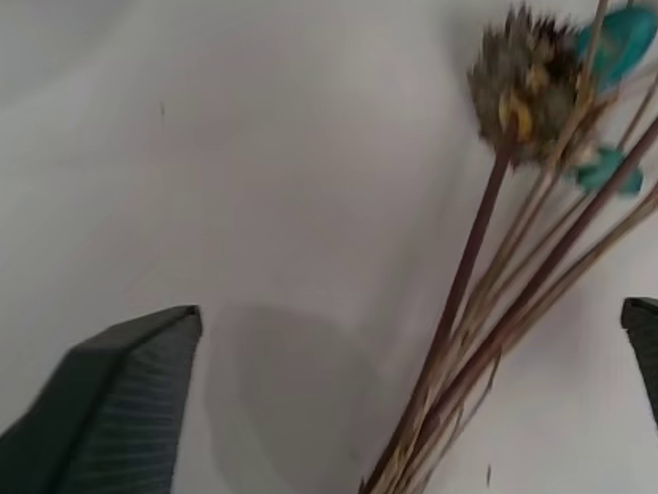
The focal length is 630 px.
does the spot at pixel (410, 296) sit further than 20 centimetres away from the lens
Yes or no?
no
Compute the depth of the spot at pixel (336, 483) in camera coordinates.
11.1 centimetres
Is the spot at pixel (482, 467) nearer than 4.8 centimetres to the camera or not? Yes or no?
no
